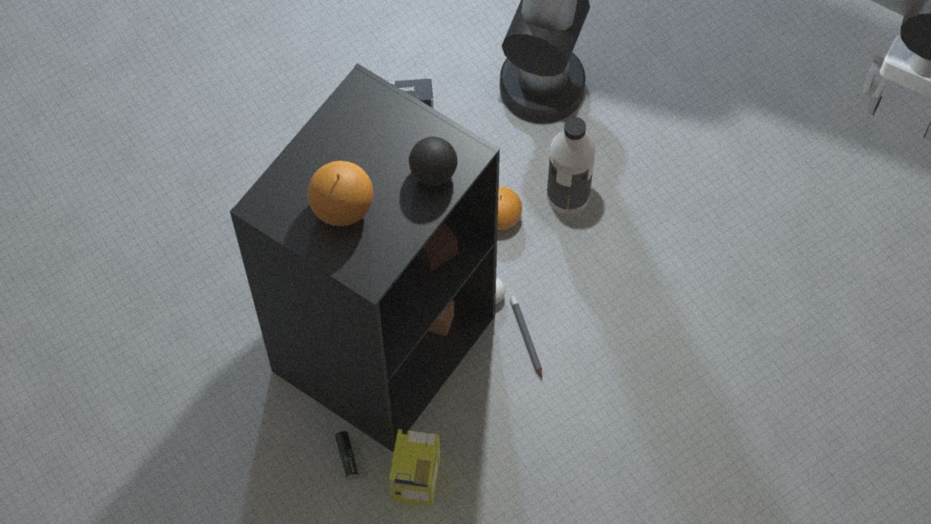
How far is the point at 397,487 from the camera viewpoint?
2.311 metres

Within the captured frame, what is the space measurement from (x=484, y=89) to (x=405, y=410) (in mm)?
540

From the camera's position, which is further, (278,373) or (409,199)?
(278,373)

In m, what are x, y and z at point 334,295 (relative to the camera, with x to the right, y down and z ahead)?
(-0.153, 0.040, 2.031)

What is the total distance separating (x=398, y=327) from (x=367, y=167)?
25.7 centimetres

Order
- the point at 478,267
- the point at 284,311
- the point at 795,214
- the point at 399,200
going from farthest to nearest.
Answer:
the point at 795,214 → the point at 478,267 → the point at 284,311 → the point at 399,200

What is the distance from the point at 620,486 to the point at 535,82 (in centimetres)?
61.8

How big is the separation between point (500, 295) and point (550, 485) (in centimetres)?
28.3

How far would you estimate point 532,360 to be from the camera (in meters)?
2.447

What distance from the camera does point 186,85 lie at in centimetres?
266.2

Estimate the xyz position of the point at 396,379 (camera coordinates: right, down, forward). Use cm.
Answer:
(-9.7, 16.5, 243.5)

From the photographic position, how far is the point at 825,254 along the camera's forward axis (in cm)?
252.8

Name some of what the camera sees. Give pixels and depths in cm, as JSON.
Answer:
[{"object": "bottle", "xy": [571, 168], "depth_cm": 243.8}, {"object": "pen", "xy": [526, 335], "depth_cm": 246.2}]

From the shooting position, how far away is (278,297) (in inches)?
85.25

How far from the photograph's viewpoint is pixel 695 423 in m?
2.411

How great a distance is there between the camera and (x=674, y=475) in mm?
2377

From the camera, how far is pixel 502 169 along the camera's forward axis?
2593mm

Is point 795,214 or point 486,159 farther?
point 795,214
